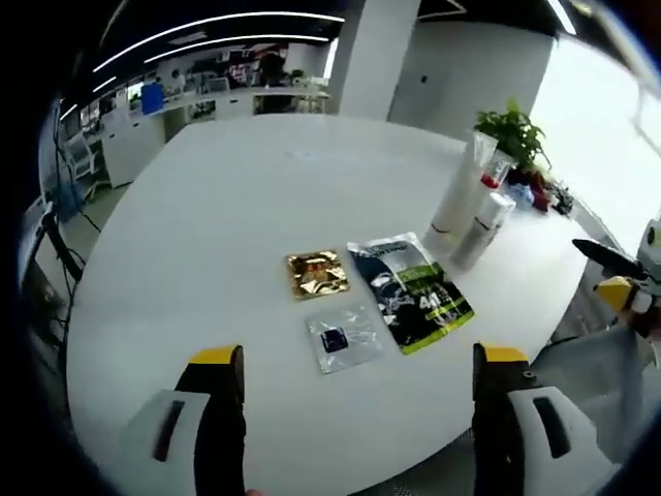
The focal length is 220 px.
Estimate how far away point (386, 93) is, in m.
2.259
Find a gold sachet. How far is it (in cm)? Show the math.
Pixel: (316, 273)
Opposite edges: (292, 278), (343, 267)
Size in the image = √((343 − 292)² + (278 − 267)²) = 52 px
True size ≈ 6.3 cm
Distance = focal length × true size ÷ size in the image = 220 × 6.3 ÷ 52 = 26.7 cm
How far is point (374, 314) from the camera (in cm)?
23.0
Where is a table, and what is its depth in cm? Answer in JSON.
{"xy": [207, 227], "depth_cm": 26.8}
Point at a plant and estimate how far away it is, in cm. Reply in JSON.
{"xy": [513, 132], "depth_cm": 63.7}
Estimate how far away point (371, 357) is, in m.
0.196
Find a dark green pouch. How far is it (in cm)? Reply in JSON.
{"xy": [411, 291], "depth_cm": 25.6}
